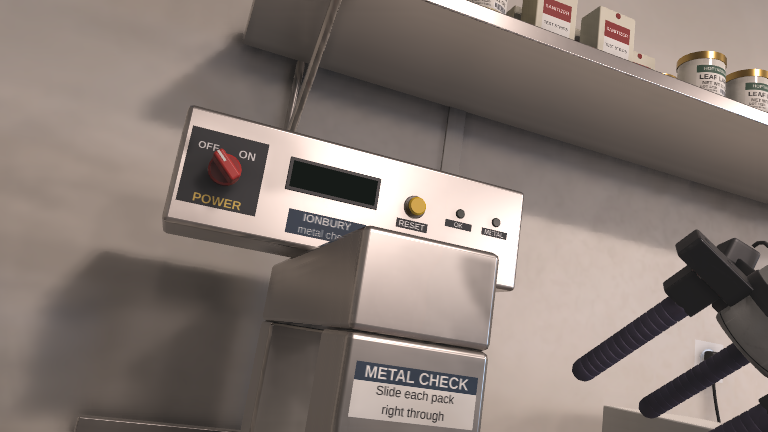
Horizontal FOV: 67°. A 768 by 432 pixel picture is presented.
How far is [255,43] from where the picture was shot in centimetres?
94.1

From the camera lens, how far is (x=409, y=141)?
3.382 feet

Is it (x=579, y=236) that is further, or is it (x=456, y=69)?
(x=579, y=236)

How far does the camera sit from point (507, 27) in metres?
0.80

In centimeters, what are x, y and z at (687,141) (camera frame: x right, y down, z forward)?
(55.6, -13.6, 105.7)

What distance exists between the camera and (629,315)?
114.2 cm

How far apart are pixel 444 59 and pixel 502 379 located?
0.56m

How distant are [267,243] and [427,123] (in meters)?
0.51

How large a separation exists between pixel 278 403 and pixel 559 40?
626 millimetres

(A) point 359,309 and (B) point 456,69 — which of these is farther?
(B) point 456,69

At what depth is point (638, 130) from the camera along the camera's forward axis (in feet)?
3.42

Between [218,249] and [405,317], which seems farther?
[218,249]

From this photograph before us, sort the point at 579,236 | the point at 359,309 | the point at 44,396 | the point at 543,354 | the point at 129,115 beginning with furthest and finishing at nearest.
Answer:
the point at 579,236 → the point at 543,354 → the point at 129,115 → the point at 44,396 → the point at 359,309

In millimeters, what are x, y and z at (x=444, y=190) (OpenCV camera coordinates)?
(73, -31, 700)

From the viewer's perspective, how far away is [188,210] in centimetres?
59.4

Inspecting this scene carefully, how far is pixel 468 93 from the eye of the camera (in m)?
1.00

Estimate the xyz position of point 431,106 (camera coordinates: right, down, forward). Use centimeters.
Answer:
(8.7, -20.0, 105.7)

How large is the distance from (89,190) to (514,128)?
29.32 inches

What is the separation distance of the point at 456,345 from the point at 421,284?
0.06 metres

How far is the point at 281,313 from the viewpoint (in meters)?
0.68

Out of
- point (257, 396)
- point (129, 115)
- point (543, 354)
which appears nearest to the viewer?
point (257, 396)

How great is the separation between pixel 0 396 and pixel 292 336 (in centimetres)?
40.0

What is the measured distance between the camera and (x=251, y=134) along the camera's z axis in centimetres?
62.8
